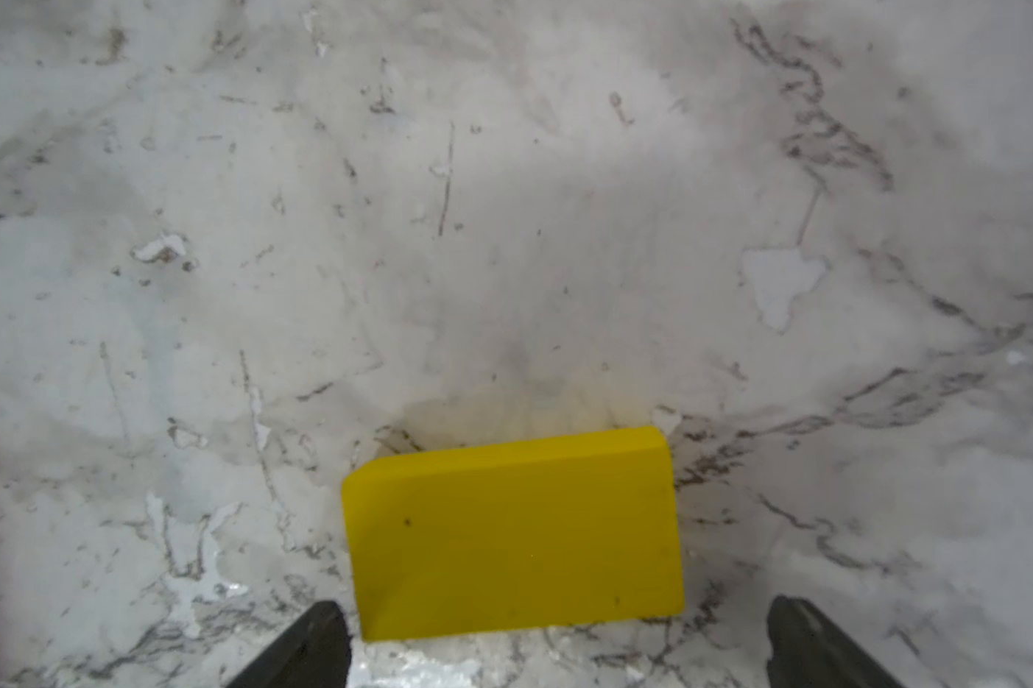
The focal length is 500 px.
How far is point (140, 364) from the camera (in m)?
0.105
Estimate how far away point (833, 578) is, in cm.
10.3
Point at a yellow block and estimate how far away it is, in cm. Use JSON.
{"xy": [526, 533], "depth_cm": 9.0}
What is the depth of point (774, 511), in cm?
10.3
